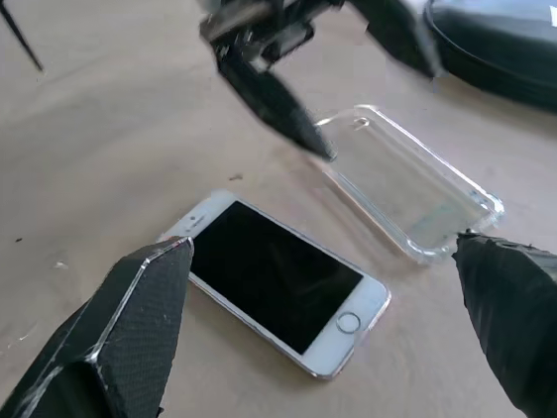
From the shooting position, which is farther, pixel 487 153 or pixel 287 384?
pixel 487 153

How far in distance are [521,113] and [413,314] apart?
0.184 metres

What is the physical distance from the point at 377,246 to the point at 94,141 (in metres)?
0.222

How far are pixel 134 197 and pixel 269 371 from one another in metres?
0.146

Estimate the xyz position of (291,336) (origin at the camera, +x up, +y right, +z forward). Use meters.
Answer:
(-0.060, 0.006, 0.183)

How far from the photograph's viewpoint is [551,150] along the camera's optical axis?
0.251 m

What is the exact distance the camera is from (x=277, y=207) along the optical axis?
241 millimetres

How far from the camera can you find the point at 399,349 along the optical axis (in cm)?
17.8

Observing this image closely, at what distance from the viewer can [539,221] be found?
0.215m

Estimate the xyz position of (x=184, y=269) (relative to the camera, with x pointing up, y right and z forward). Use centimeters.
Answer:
(-1.5, -2.3, 9.9)

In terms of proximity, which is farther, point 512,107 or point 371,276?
point 512,107

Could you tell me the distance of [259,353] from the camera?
7.19 inches

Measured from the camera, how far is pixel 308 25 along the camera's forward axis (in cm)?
22.6

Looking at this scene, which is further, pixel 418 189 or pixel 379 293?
pixel 418 189

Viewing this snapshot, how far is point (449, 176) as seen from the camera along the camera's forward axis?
0.244m

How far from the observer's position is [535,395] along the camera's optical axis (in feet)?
0.227

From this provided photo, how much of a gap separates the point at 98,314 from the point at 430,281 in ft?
0.568

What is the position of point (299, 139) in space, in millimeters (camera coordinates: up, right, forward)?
(34, 11, 193)

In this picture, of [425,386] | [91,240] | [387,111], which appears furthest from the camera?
[387,111]

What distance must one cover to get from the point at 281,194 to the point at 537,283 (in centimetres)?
18.4

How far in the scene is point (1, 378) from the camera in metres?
0.186

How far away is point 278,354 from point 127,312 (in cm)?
12.8

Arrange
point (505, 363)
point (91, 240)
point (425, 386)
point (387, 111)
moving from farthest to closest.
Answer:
point (387, 111)
point (91, 240)
point (425, 386)
point (505, 363)
